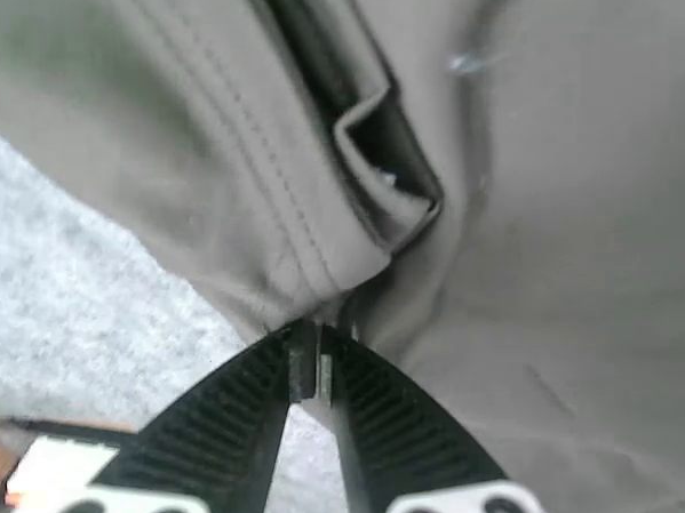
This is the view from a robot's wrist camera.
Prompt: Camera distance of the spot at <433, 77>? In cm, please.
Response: 9.3

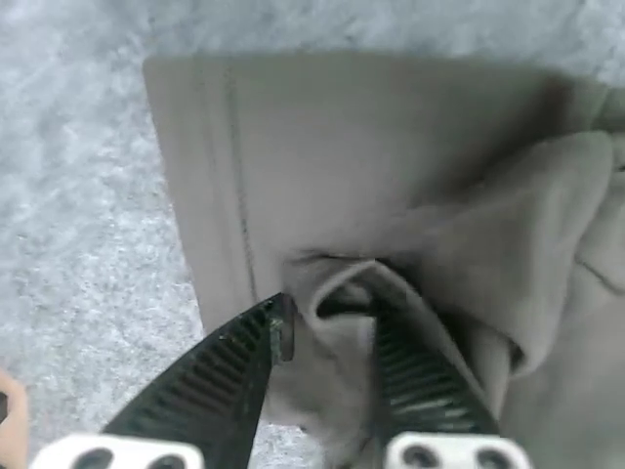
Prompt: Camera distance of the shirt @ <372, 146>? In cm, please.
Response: 10.9

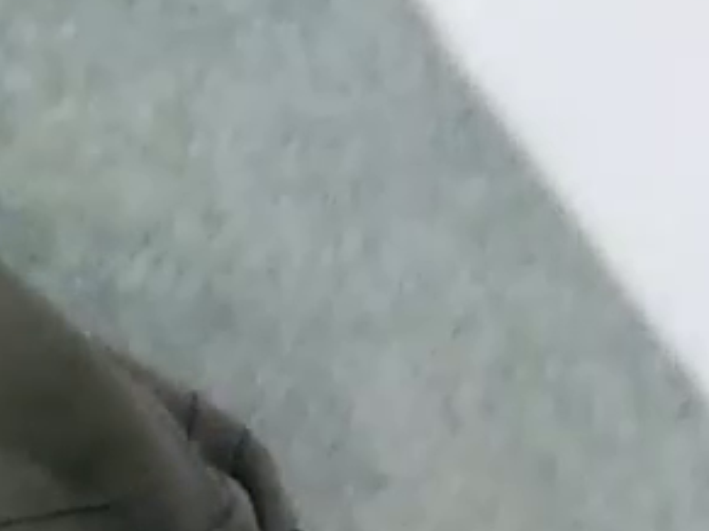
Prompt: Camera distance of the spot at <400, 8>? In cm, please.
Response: 40.0

